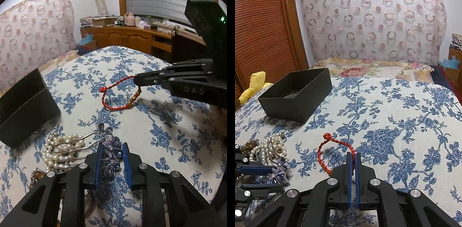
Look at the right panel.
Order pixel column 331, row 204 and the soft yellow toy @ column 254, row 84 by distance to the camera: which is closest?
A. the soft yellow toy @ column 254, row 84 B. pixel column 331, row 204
B

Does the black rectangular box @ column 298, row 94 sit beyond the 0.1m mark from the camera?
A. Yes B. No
A

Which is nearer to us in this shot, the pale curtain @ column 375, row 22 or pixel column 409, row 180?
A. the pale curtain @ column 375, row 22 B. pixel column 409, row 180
B

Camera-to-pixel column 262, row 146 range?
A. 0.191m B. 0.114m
A

